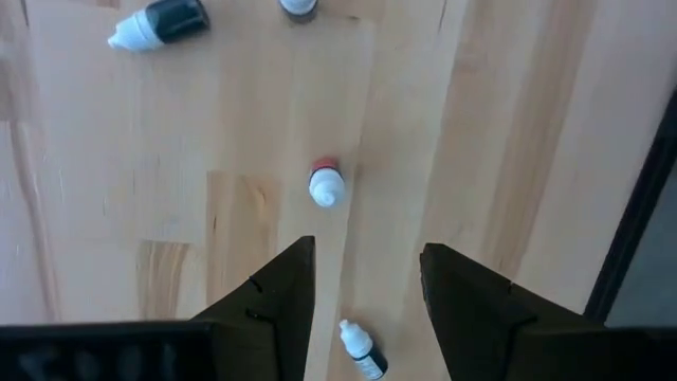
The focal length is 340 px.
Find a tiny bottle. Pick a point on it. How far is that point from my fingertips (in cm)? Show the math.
Where the fingertips would meet: pixel (373, 253), depth ≈ 11.0 cm
Tiny bottle: pixel (328, 185), depth ≈ 16.8 cm
Forward = object depth - fingertip depth = 16.8 - 11.0 = 5.8 cm
Right of the fingertips ≈ -1.7 cm
Down from the fingertips ≈ -2.3 cm
Distance = sqrt(forward^2 + right^2 + down^2) = sqrt(5.8^2 + (-1.7)^2 + (-2.3)^2) = 6.5 cm
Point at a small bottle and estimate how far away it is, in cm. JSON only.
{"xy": [365, 354], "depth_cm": 22.9}
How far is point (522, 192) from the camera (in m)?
0.22
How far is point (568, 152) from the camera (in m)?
0.21
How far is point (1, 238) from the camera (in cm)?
20.3
